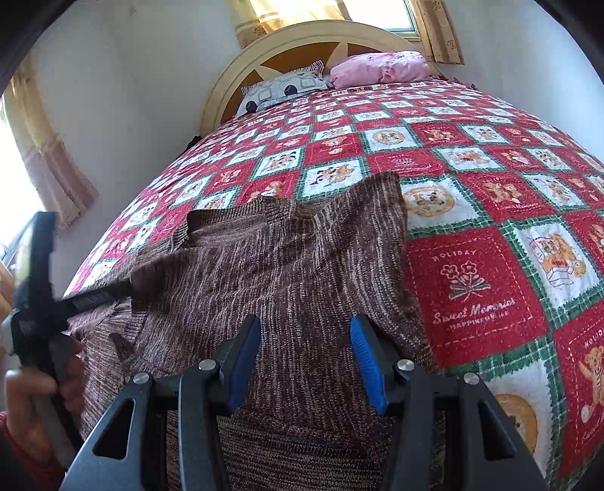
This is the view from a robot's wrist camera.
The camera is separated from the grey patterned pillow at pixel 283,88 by 108.2 cm.
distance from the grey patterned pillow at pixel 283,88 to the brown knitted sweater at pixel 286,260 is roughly 135.5 cm
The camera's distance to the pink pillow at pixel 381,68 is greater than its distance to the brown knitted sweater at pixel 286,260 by 66.5 cm.
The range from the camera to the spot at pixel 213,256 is 21.4 cm.
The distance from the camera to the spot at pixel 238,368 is 7.6 cm.
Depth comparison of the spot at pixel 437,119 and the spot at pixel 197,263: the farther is the spot at pixel 437,119.
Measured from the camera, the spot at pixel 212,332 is 15.0 cm away.
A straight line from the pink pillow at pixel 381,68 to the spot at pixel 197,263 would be 127.5 cm long.
